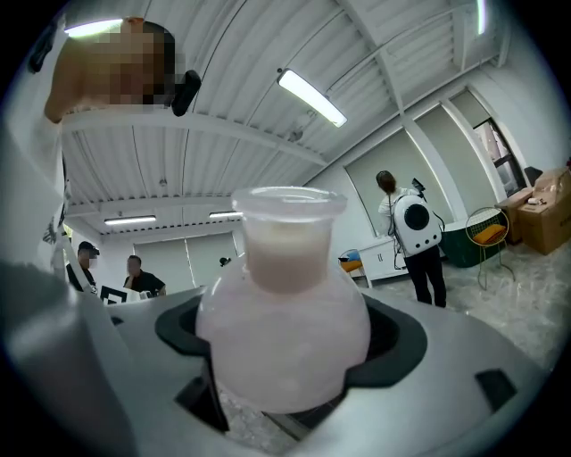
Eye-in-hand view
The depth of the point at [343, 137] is 2.320m.
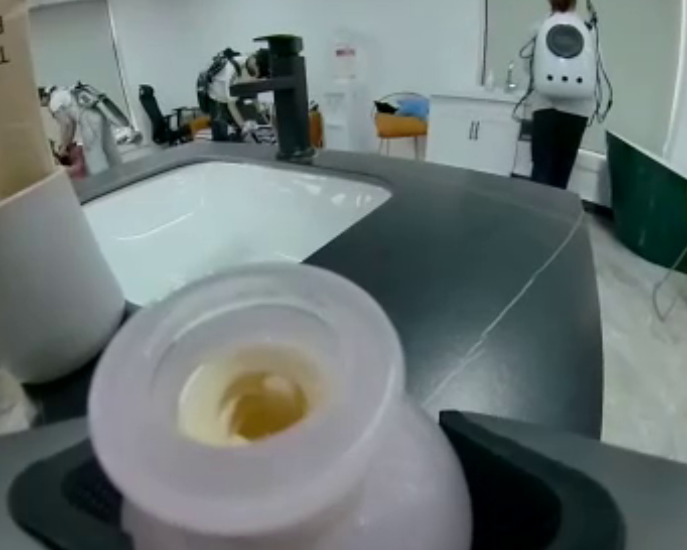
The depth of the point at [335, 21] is 2.469m.
